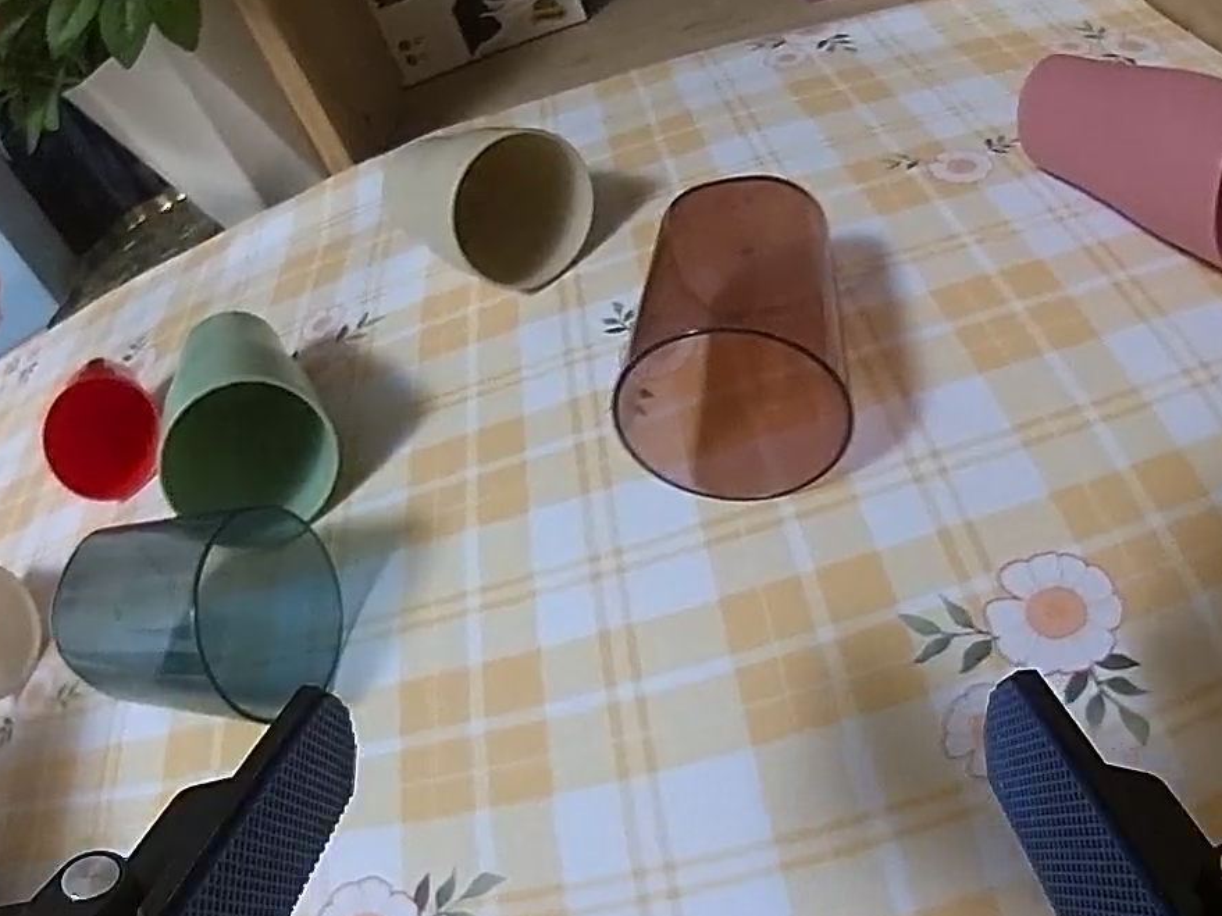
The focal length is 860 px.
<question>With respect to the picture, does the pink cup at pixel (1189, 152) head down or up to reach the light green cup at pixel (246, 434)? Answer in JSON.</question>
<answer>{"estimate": "down"}</answer>
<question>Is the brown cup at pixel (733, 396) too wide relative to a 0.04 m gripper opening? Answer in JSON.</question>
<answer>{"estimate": true}</answer>
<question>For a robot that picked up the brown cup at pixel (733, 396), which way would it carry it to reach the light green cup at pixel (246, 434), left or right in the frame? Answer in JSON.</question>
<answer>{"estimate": "left"}</answer>
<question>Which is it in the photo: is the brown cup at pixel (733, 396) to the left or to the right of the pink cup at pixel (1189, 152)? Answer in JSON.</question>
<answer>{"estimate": "left"}</answer>
